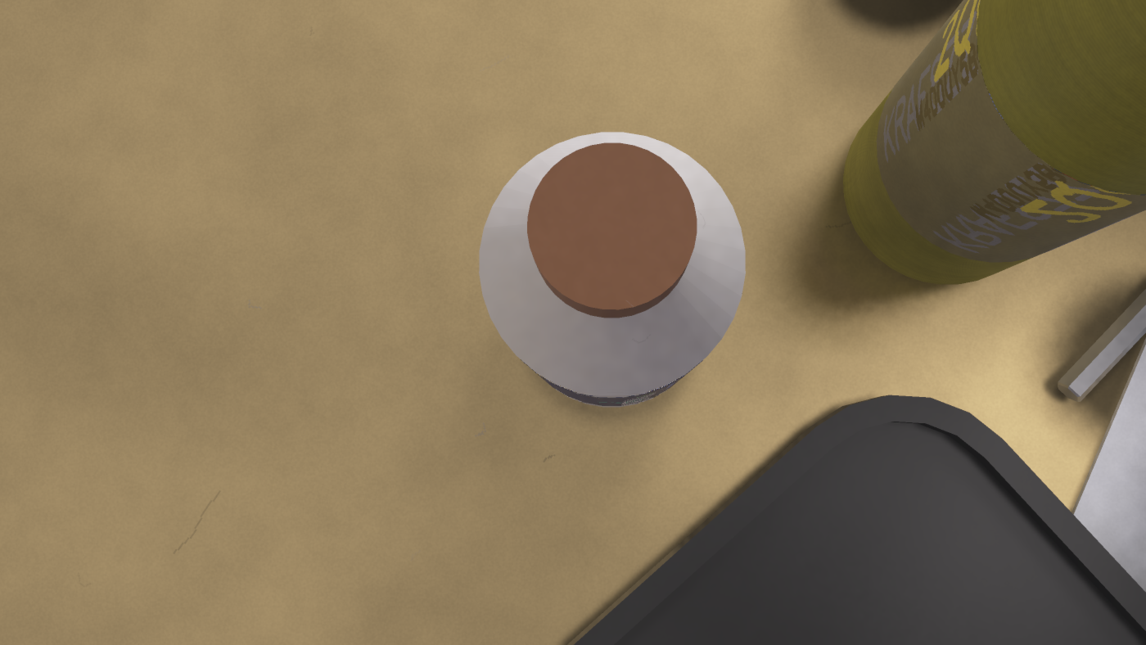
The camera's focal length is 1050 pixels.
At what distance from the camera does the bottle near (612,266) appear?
18.4 cm
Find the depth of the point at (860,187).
29.3 cm
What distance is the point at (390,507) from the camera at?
30.7 cm
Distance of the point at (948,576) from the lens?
29.4 cm
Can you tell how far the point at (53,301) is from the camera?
31.7 cm
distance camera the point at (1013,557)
29.4 cm
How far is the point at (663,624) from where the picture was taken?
29.6 cm
